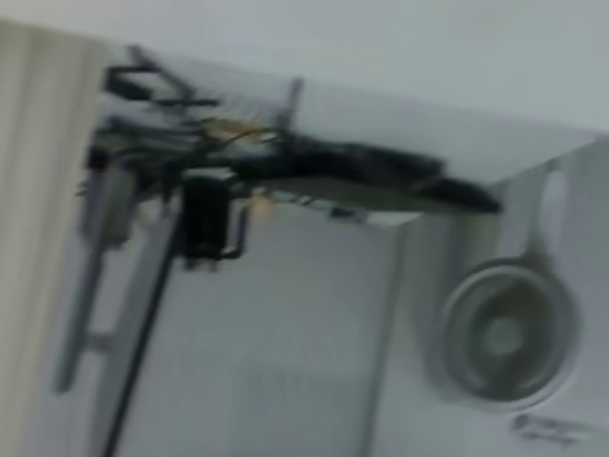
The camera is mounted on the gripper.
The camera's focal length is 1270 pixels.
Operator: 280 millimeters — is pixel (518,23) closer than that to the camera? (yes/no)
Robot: no
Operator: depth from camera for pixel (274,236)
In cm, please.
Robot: 232 centimeters from the camera.
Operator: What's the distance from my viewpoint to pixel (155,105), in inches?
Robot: It's about 50 inches away.
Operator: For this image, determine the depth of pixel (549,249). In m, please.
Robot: Pixel (549,249) sits about 2.08 meters away.
